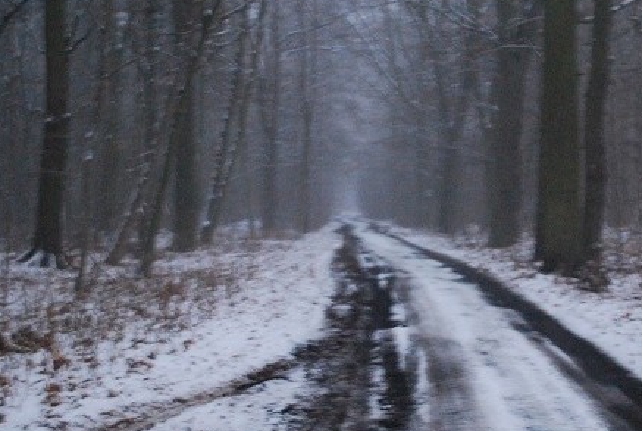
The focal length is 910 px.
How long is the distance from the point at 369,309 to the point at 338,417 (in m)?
7.07

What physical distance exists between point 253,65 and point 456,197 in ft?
47.0

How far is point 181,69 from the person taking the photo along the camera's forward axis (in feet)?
68.6

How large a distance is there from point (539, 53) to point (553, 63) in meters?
7.50

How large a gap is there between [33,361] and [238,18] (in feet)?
72.8

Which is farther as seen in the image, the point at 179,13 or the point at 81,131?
the point at 81,131

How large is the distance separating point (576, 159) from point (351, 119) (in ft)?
147

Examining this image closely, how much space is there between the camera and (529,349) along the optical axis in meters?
11.5

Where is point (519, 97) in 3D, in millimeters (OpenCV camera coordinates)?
(6177, -3669, 27771)

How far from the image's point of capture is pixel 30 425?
27.9ft

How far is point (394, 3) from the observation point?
121 ft

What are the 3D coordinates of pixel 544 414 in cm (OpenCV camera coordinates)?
(208, 186, 830)

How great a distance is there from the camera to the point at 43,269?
2053cm

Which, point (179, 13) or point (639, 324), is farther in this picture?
point (179, 13)

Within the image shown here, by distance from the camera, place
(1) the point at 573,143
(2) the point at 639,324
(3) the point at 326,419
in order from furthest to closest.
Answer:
(1) the point at 573,143 > (2) the point at 639,324 > (3) the point at 326,419

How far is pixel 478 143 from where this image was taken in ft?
142

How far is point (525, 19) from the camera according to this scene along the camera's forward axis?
24357 mm

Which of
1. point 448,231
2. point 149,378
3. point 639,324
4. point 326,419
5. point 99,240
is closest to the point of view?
point 326,419

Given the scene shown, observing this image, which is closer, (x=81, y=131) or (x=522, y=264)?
(x=522, y=264)

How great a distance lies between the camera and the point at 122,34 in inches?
908

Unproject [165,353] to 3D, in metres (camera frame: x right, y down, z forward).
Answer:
(-1.90, 1.71, 11.54)

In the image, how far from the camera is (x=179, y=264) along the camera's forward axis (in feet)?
80.9

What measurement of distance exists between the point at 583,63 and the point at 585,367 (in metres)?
26.0
